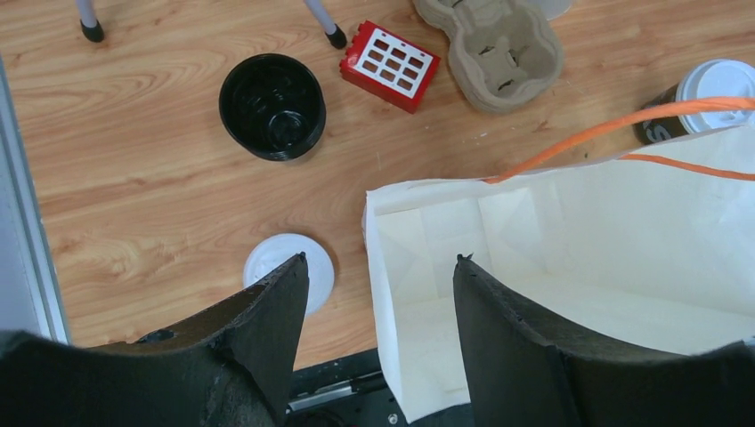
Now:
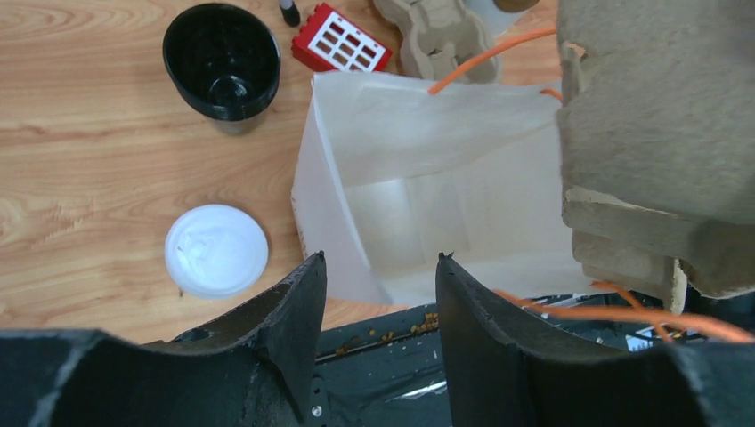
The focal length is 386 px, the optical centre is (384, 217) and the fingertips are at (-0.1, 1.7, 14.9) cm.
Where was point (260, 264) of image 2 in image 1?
[328, 284]
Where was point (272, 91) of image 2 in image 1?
[322, 122]
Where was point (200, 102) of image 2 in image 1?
[258, 152]
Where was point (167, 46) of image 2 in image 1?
[222, 104]
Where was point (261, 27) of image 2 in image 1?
[299, 66]
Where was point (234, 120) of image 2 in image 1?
[292, 158]
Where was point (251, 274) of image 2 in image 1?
[320, 295]
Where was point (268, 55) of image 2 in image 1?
[312, 88]
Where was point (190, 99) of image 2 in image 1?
[249, 149]
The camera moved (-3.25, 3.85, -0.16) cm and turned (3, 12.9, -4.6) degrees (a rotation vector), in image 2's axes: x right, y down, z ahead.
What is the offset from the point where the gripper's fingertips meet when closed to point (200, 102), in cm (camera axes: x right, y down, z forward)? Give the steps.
In image 1: (258, 152)
Lens distortion: small
Corrected for the turn = (258, 152) rotated by (-3, -12.9, 4.6) degrees = (160, 152)
Shift in y = 152 - 102 = 50 px
Pixels from centre = 152 - 217 = -65 px
Depth = (focal length * move down - pixels from centre * move ahead) / shift = (386 * 3.85 - (-65) * (-0.16)) / 50 = (1486.1 - 10.4) / 50 = 1475.7 / 50 = 29.5 cm
Right of the camera = (x - centre x) * depth / focal length = (200 - 384) * 29.5 / 386 = -14.1 cm
Down from the camera = (y - centre y) * depth / focal length = (102 - 217) * 29.5 / 386 = -8.8 cm
From the fingertips = (right, down, depth) - fingertips = (-14.1, -8.8, 29.5) - (-0.1, 1.7, 14.9) = (-14.0, -10.5, 14.6) cm
Is that point where the fingertips would close? no
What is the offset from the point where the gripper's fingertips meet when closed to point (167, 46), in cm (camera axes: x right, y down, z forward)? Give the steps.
In image 1: (222, 104)
Lens distortion: small
Corrected for the turn = (222, 104) rotated by (-3, -12.9, 4.6) degrees = (121, 95)
Shift in y = 95 - 46 = 49 px
Pixels from centre = 95 - 217 = -122 px
Depth = (focal length * move down - pixels from centre * move ahead) / shift = (386 * 3.85 - (-122) * (-0.16)) / 49 = (1486.1 - 19.52) / 49 = 1466.58 / 49 = 29.9 cm
Right of the camera ~ -17.0 cm
Down from the camera ~ -13.4 cm
From the fingertips = (right, down, depth) - fingertips = (-17.0, -13.4, 29.9) - (-0.1, 1.7, 14.9) = (-16.9, -15.1, 15.0) cm
Is that point where the fingertips would close? no
